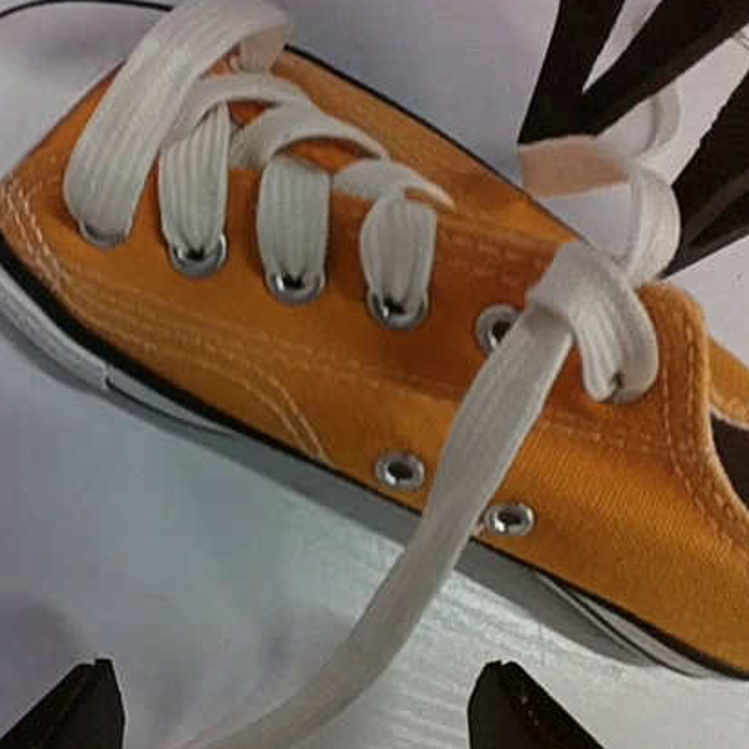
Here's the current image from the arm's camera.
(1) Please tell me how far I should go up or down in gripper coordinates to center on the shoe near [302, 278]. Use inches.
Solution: up 2.3 inches
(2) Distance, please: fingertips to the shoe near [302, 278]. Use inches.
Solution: 2.7 inches
